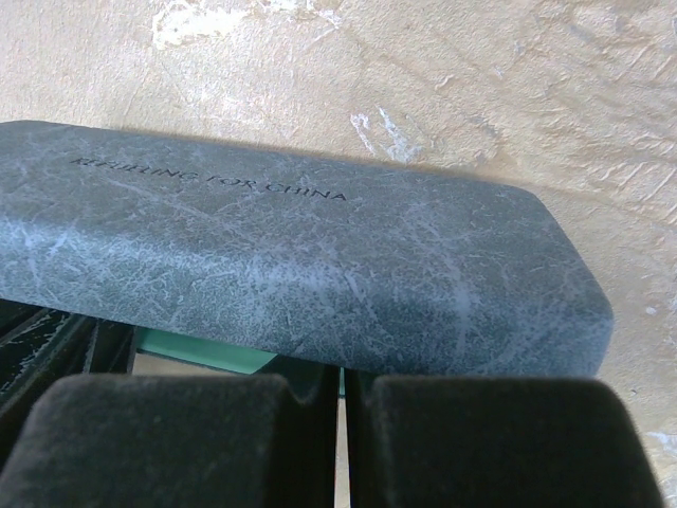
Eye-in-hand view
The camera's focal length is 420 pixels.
### i need the depth for the raised lid located at column 287, row 255
That's 0.067 metres.

### i need the depth for the spot at pixel column 281, row 320
That's 0.067 metres.

### i need the depth for the spot at pixel column 156, row 315
That's 0.071 metres.

### i need the depth for the spot at pixel column 342, row 56
That's 0.131 metres.

### i need the depth for the spot at pixel column 18, row 343
That's 0.109 metres.

### i need the depth for the spot at pixel column 236, row 489
That's 0.030 metres.

### How far back from the lens is the spot at pixel column 69, row 204?
That's 0.076 metres.

### distance camera the spot at pixel column 529, row 141
It's roughly 0.129 metres from the lens.

